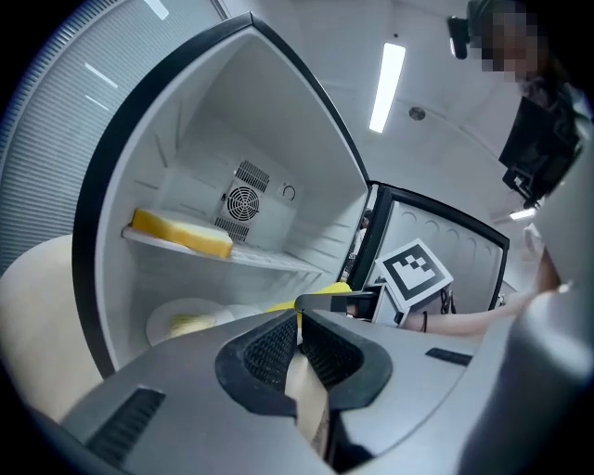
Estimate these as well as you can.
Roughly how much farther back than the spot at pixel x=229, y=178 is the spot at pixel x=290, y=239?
about 14.9 centimeters
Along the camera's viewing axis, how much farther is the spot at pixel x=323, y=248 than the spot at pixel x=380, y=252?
about 7.5 centimeters
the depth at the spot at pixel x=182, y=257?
about 24.8 centimeters
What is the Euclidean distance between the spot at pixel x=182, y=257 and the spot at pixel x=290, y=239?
about 29.0 centimeters
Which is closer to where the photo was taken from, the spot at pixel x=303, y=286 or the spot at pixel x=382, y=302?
the spot at pixel x=382, y=302
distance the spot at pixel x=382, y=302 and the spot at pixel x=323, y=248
about 23.7 centimeters
